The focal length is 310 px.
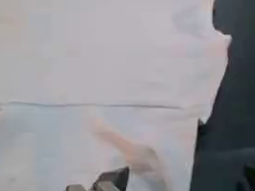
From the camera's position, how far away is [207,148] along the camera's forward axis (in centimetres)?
25.0

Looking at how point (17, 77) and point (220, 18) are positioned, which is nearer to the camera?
point (17, 77)

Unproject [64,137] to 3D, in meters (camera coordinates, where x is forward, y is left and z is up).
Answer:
(0.264, 0.051, -0.035)

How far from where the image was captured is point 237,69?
34.5 cm

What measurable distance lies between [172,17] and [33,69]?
21.0 cm

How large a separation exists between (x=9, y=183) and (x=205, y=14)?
342 mm

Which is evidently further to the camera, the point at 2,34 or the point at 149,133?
the point at 2,34

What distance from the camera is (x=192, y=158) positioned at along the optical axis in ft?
0.77

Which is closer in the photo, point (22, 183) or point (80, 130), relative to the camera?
point (22, 183)

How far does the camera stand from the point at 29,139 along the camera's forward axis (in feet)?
0.86

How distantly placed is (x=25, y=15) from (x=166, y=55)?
0.24 metres

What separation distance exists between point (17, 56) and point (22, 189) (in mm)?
202

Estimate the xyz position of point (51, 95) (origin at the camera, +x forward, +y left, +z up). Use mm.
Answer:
(317, 74, 0)

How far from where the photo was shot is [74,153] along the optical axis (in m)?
0.25

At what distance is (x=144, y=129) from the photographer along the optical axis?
0.864ft

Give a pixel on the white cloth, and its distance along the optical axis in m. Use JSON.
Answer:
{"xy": [58, 43], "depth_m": 0.408}

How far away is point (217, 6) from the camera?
49.6 cm

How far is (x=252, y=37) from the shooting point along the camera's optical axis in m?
0.41
